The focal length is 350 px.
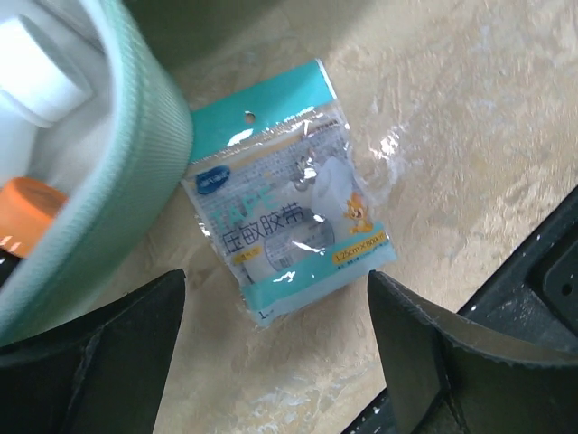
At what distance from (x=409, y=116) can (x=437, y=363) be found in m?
0.124

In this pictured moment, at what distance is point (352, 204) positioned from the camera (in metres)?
0.166

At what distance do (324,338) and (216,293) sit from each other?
0.191 feet

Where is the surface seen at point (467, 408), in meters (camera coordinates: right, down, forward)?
(0.033, 0.036, 0.067)

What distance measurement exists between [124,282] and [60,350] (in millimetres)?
93

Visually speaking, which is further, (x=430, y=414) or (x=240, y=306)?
(x=240, y=306)

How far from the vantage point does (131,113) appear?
7.2cm

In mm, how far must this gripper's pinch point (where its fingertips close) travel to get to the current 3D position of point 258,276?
15

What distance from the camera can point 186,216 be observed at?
0.158m

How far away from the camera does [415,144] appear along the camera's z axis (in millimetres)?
171

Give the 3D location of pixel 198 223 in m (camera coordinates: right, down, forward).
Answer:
(-0.044, 0.002, 0.159)

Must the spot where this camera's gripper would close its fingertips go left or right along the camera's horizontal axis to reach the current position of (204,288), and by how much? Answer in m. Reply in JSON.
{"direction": "left", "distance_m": 0.034}

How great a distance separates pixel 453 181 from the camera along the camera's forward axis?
6.95 inches

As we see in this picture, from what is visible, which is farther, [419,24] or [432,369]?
[419,24]

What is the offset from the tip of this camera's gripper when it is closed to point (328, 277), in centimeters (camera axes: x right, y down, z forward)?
(2.4, 0.2, 1.4)

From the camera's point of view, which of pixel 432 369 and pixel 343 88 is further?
pixel 343 88

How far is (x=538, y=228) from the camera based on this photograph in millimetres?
187

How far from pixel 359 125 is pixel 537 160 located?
0.099 metres

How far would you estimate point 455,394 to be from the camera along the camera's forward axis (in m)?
0.071

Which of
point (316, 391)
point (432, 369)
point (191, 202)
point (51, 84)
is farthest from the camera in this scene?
point (316, 391)

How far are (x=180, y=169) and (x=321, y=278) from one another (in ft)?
0.256

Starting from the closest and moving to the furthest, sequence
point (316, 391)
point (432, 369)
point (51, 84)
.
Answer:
point (432, 369) < point (51, 84) < point (316, 391)

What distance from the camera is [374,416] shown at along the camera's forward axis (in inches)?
7.14

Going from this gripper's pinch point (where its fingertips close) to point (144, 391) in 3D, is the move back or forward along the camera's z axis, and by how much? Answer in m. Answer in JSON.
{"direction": "back", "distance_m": 0.042}

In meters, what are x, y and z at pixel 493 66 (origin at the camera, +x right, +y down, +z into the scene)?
(0.099, -0.076, 0.173)

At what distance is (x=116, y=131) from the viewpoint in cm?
7.1

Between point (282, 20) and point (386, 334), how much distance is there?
13.7 cm
